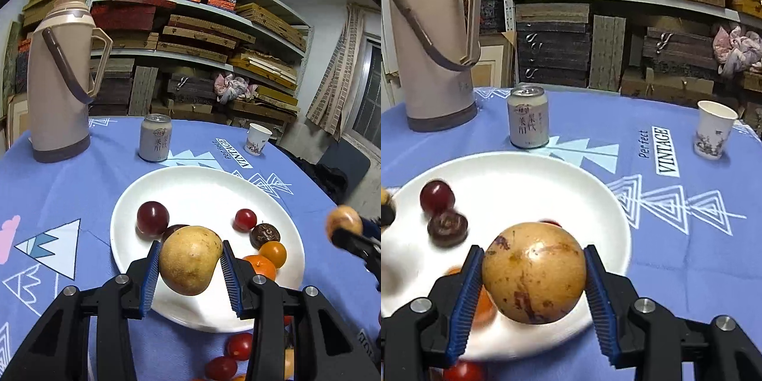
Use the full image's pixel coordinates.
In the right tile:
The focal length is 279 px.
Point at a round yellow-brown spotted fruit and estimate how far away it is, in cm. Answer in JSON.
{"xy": [534, 271], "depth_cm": 9.5}
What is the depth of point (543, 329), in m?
0.189
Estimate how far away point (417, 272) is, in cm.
24.4
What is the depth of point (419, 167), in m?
0.411
